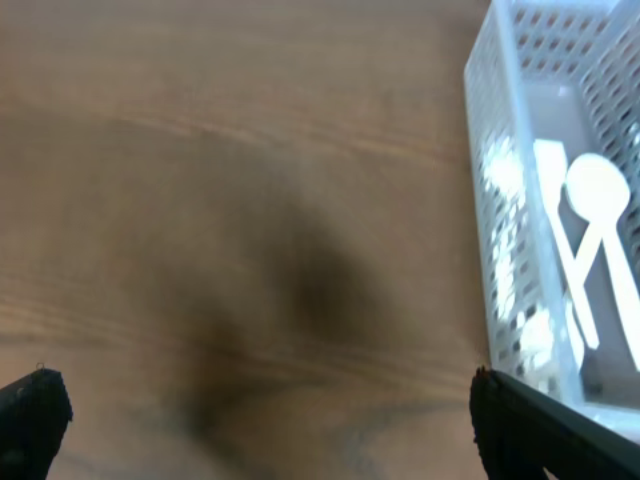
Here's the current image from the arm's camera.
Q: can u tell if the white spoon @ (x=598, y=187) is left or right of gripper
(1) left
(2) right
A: 2
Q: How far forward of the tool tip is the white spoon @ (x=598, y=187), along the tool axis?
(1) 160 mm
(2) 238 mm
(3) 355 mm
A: 2
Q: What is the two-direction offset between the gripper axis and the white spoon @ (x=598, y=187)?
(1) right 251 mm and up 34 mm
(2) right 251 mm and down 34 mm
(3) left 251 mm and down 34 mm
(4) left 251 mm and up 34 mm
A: 2
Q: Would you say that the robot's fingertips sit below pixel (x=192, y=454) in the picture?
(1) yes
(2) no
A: 2
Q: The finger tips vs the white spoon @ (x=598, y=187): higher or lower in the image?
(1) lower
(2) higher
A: 1
